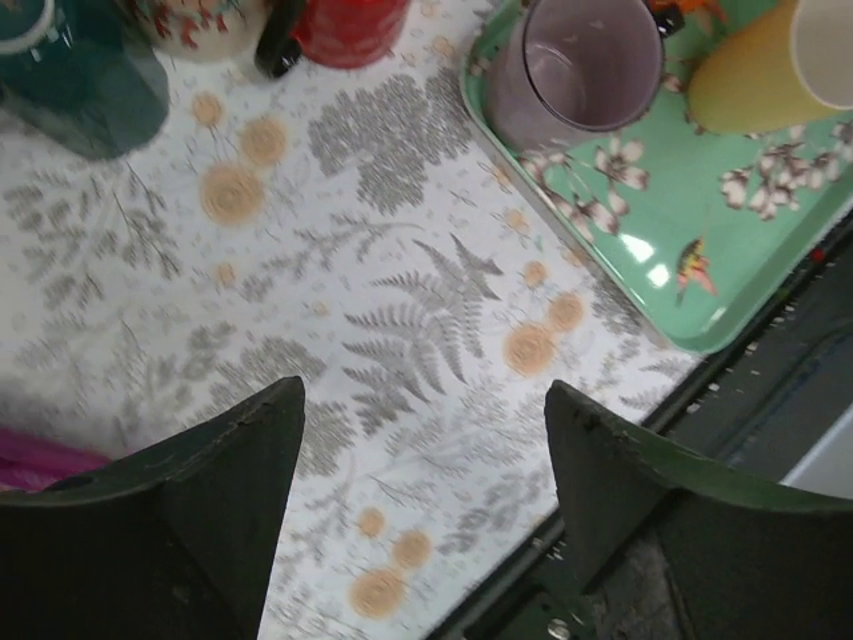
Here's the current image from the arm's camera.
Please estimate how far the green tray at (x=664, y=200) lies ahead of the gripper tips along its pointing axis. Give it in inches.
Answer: It's 10 in.
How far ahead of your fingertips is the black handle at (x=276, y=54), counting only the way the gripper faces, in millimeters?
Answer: The black handle at (x=276, y=54) is 225 mm ahead.
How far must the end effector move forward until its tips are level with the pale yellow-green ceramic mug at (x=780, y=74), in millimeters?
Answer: Roughly 240 mm ahead of the tips.
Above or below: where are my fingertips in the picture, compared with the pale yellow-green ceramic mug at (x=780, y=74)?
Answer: The fingertips appear below the pale yellow-green ceramic mug at (x=780, y=74) in the picture.
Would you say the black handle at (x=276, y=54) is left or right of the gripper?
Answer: The black handle at (x=276, y=54)? left.
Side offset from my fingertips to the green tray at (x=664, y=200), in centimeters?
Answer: Probably 19 cm right.
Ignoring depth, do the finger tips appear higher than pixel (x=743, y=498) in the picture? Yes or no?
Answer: Yes.
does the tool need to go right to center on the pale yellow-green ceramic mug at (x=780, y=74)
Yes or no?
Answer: yes
